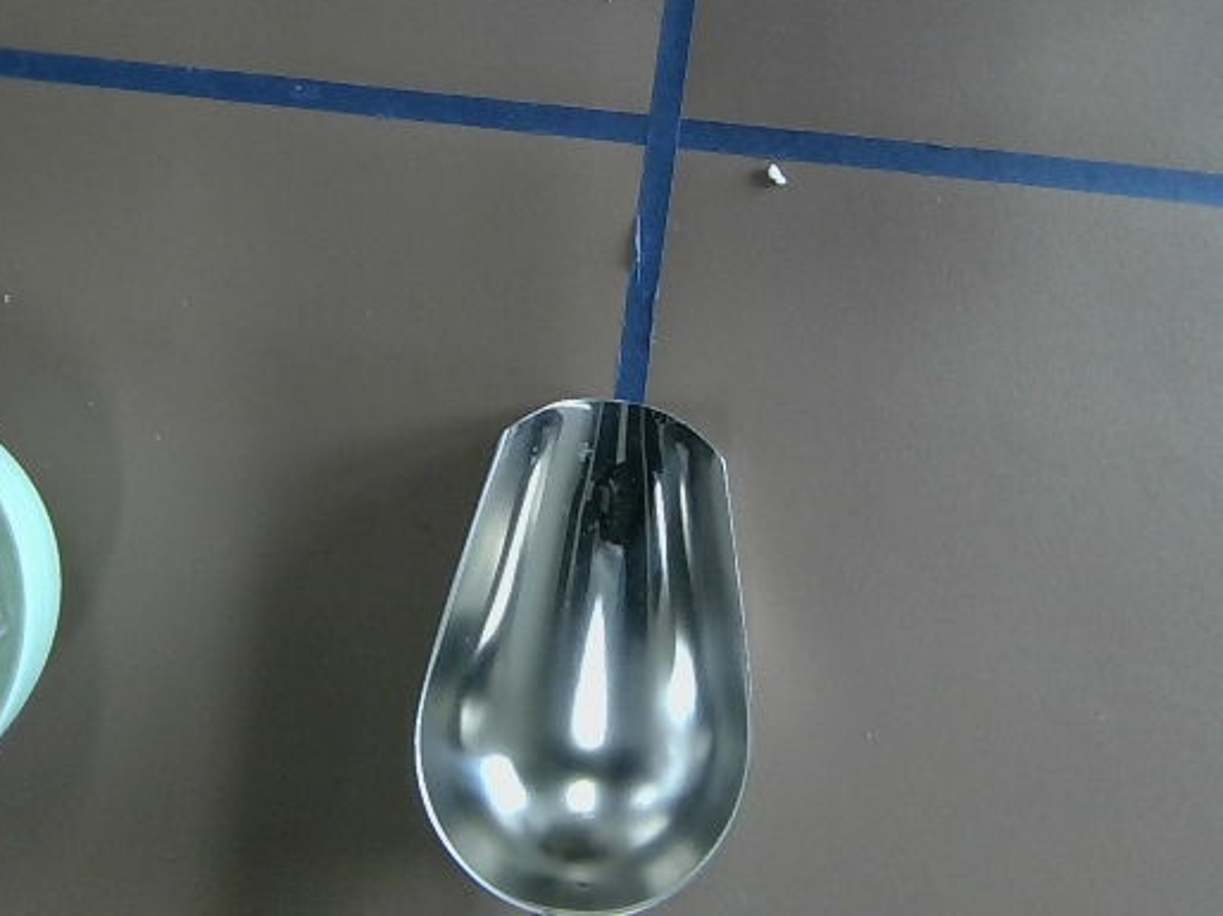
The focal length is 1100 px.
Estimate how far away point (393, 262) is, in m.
0.37
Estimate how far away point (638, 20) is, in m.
0.36
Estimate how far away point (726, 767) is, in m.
0.33
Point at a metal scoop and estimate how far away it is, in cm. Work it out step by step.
Location: (584, 712)
Edges: (434, 656), (745, 656)
Apparent size = 745 - 434 = 311 px
Physical size ≈ 9.4 cm
Depth = focal length × physical size / apparent size = 1100 × 9.4 / 311 = 33.2 cm
